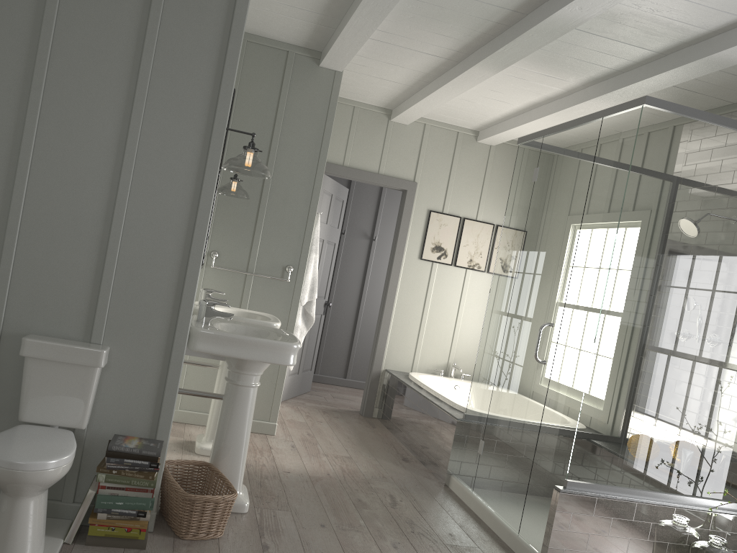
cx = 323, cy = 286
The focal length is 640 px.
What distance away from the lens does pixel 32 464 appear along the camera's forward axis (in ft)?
7.20

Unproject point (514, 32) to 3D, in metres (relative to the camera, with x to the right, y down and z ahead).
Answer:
(1.04, -1.38, 3.45)

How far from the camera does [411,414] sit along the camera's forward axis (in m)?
5.05

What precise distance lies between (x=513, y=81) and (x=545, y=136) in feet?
2.36

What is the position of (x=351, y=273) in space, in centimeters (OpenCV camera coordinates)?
(31, -15, 710)

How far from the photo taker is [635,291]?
3.06m

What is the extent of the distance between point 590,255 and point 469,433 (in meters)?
1.51

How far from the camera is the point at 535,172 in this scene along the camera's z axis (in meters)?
3.89

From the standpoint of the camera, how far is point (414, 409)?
501 cm

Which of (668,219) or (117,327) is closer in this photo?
(117,327)

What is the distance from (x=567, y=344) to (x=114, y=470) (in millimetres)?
2244

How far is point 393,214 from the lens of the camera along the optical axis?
281 inches

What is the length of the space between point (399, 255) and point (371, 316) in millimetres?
1513

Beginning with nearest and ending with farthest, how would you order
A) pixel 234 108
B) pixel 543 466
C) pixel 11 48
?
pixel 11 48
pixel 543 466
pixel 234 108

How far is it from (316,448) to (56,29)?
10.2 ft

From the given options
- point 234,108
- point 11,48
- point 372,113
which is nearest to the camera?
point 11,48

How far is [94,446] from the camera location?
2.73 meters

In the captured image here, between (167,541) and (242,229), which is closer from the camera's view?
(167,541)

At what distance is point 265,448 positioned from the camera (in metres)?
4.30

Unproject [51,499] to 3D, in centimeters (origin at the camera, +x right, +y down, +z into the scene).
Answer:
(-116, 91, 271)

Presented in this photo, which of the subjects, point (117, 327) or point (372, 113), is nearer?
point (117, 327)

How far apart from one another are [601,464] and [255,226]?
8.78 ft

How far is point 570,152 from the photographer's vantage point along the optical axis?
11.7 feet
